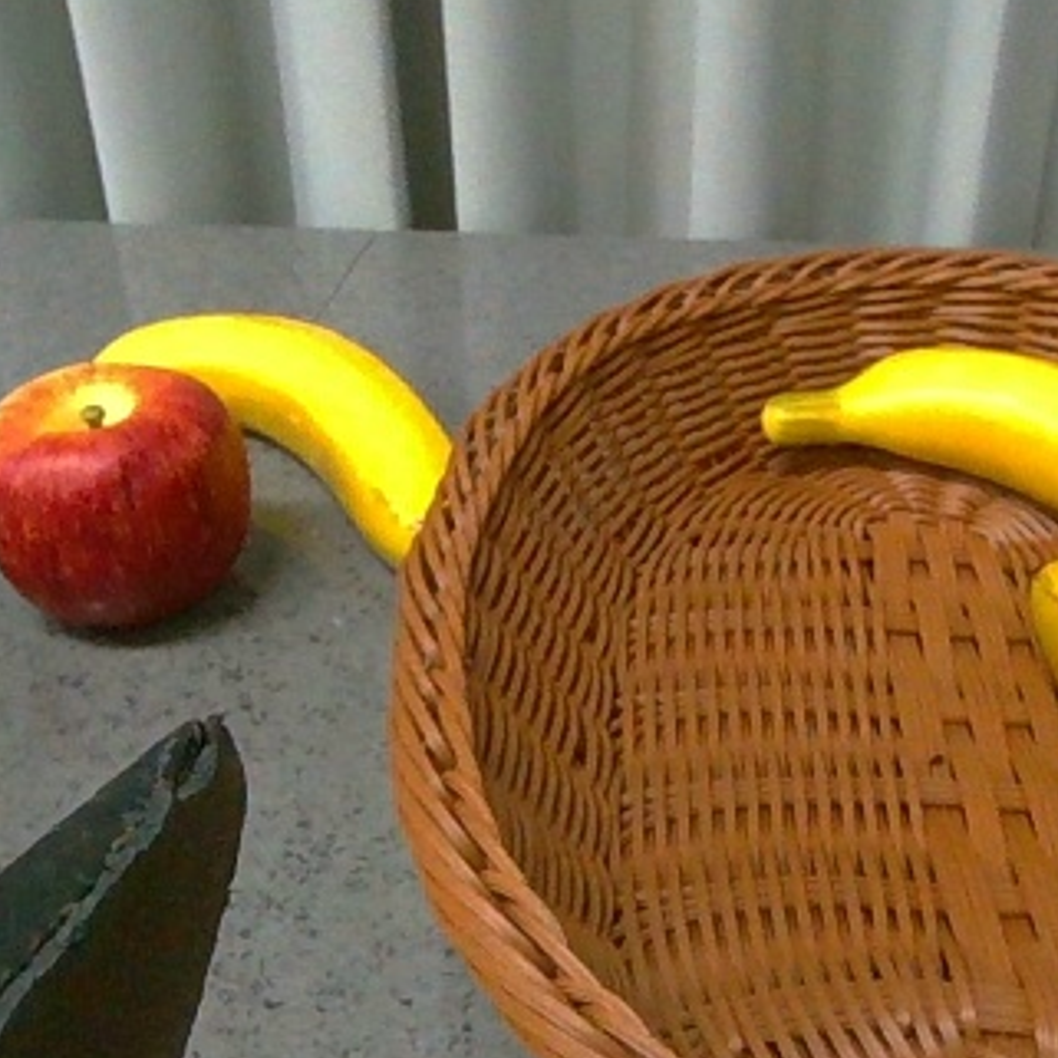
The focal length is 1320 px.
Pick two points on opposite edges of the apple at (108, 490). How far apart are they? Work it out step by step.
Actual size ≈ 7.6 cm
Endpoints: (108, 364), (108, 627)
Apparent size = 627 - 364 = 263 px
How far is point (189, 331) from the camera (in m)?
0.453
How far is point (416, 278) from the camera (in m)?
0.596
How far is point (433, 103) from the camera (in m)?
0.637
